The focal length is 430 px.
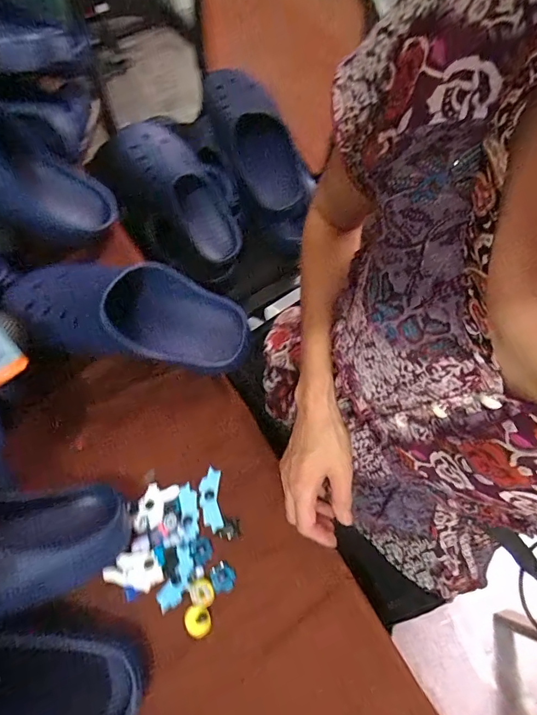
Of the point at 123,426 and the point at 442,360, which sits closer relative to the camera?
the point at 442,360

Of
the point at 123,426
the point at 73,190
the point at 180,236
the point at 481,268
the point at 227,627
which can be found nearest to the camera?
the point at 481,268

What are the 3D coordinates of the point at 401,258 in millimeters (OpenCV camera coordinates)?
(79, -59, 255)

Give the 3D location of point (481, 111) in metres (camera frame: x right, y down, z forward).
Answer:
(0.102, -0.117, 0.204)

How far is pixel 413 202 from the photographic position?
231 mm

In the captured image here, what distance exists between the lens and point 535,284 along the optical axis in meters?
0.193

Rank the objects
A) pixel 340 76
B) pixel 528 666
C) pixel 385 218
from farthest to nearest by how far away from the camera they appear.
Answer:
pixel 528 666, pixel 340 76, pixel 385 218

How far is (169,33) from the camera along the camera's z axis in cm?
187.4

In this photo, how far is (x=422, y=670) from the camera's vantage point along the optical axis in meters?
0.979

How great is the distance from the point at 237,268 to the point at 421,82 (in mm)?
579

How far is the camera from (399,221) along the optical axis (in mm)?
242

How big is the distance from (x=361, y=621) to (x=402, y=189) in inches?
15.99

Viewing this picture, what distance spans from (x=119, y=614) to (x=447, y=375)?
40.3 cm

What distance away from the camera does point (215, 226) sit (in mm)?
742

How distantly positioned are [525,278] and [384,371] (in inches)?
5.47

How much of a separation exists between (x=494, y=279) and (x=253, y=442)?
342mm

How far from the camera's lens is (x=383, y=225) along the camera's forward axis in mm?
251

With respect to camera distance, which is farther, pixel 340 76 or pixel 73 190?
pixel 73 190

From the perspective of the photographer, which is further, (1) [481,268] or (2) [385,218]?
(2) [385,218]

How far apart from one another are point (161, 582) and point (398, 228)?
41.1cm

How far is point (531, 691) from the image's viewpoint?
974 millimetres

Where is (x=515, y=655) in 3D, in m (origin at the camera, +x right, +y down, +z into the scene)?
(0.555, 0.670, 0.981)

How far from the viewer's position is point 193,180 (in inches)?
28.59
